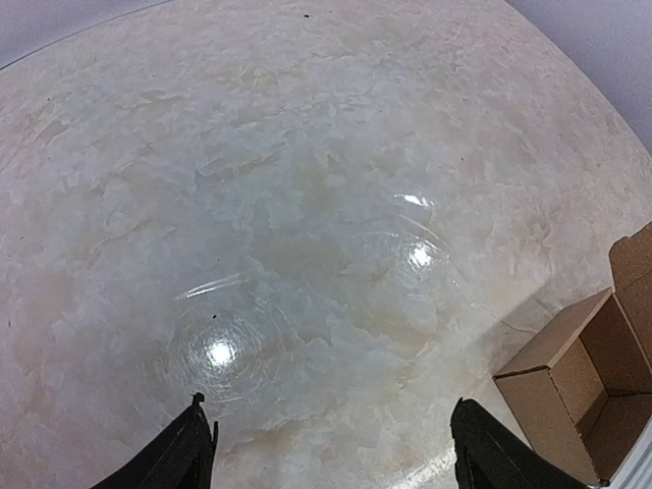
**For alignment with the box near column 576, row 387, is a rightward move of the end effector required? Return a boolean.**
True

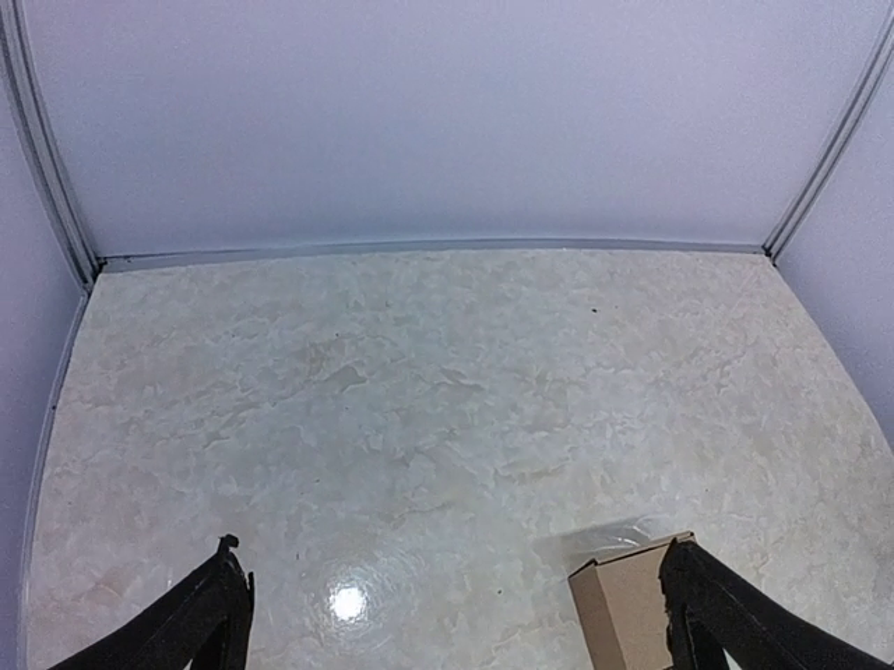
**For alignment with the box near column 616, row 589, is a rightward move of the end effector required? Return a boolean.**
True

